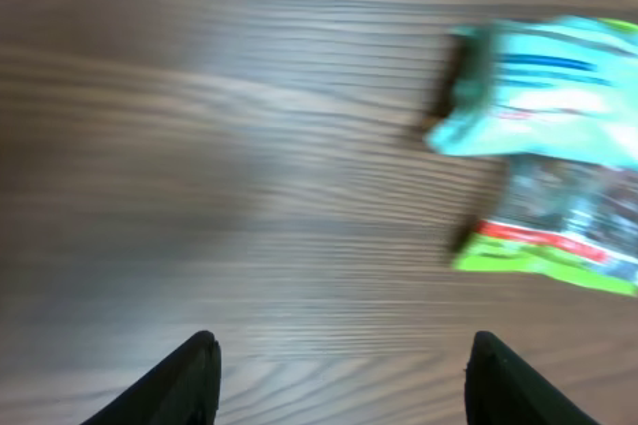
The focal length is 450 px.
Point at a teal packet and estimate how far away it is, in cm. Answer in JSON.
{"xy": [558, 90], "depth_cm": 21.7}
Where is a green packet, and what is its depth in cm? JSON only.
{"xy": [570, 230], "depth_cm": 27.5}
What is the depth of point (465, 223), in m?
0.285
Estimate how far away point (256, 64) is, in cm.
22.4
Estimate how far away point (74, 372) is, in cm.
23.6
